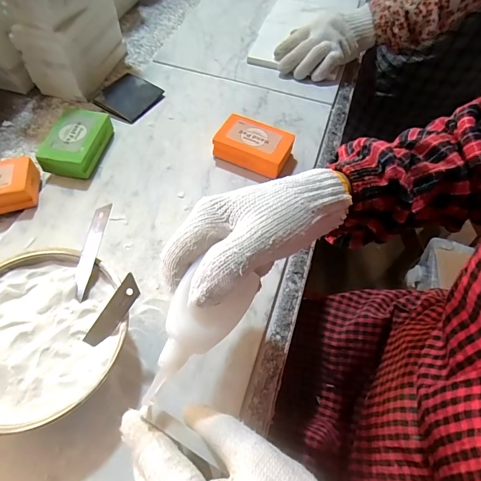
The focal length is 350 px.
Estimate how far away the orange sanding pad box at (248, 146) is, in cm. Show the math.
Opposite edges: (217, 131), (288, 159)
Real span ≈ 10.0 cm
Span in the image = sqrt((288 - 217)^2 + (159 - 131)^2) = 76 px
Distance from the camera = focal length * real span / span in the image = 350 * 10.0 / 76 = 46.1 cm
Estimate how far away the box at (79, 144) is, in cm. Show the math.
Opposite edges: (91, 110), (57, 175)
Real span ≈ 9.4 cm
Span in the image = sqrt((91 - 57)^2 + (175 - 110)^2) = 73 px
Distance from the camera = focal length * real span / span in the image = 350 * 9.4 / 73 = 45.1 cm
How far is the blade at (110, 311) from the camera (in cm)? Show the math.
Opposite edges: (135, 281), (91, 346)
Real span ≈ 6.5 cm
Span in the image = sqrt((135 - 91)^2 + (346 - 281)^2) = 78 px
Distance from the camera = focal length * real span / span in the image = 350 * 6.5 / 78 = 29.2 cm
